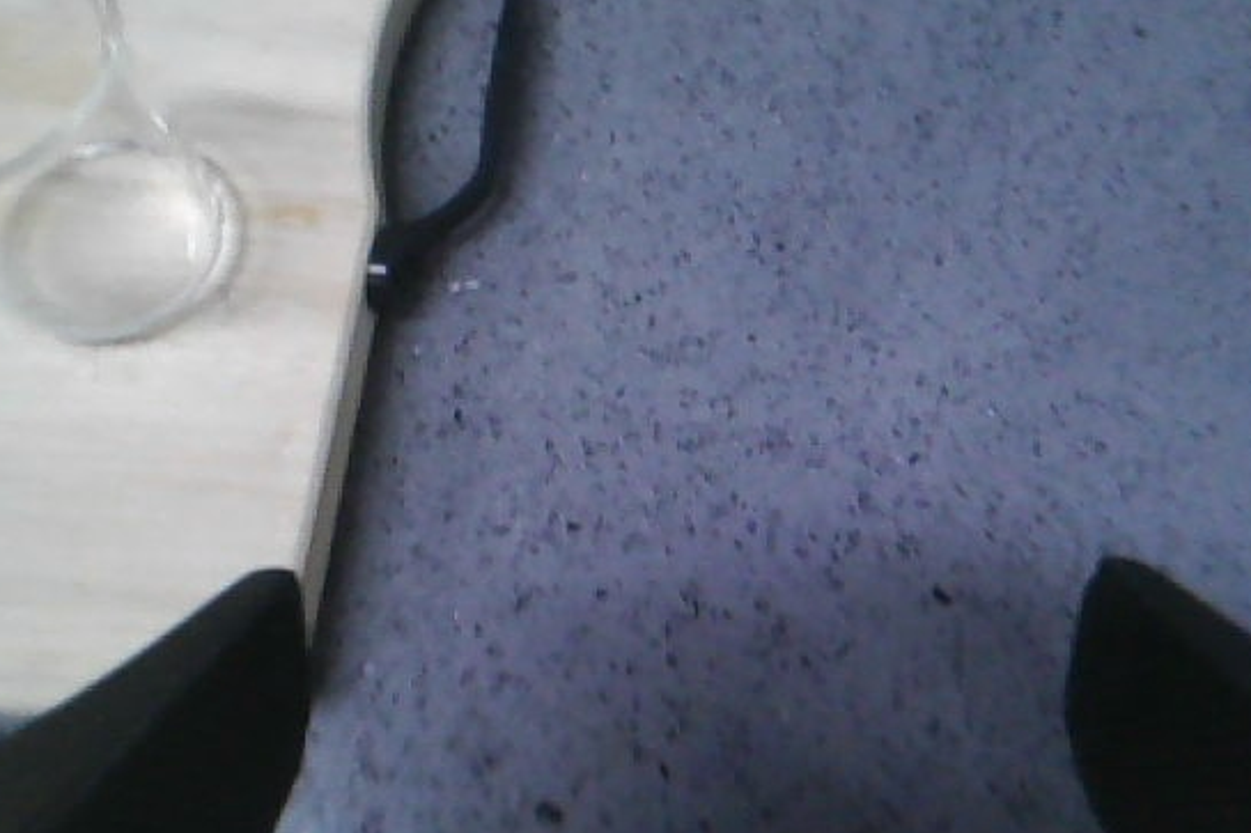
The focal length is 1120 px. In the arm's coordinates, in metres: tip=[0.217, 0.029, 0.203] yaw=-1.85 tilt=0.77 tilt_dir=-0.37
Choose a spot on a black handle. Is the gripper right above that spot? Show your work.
Black handle: at (400, 246)
Going straight down, the gripper lands at: (670, 721)
Error right in the picture ≈ -0.052 m
Error up in the picture ≈ 0.088 m
Picture right, in the arm's axes = (cos(yaw), sin(yaw)) = (cos(-1.85), sin(-1.85)) = (-0.276, -0.961)
Picture up, in the arm's axes = (-sin(yaw), cos(yaw)) = (0.961, -0.276)
Move = error right × picture right + error up × picture up = -0.052 × (-0.276, -0.961) + 0.088 × (0.961, -0.276) = (0.099, 0.026) m
Goal = tip + move = (0.217, 0.029) + (0.099, 0.026) = (0.316, 0.055) m
Length of the move = √(0.099² + 0.026²) = 0.102 m
Lined up (within 0.02 m)? 0.102 ≥ 0.02, so no
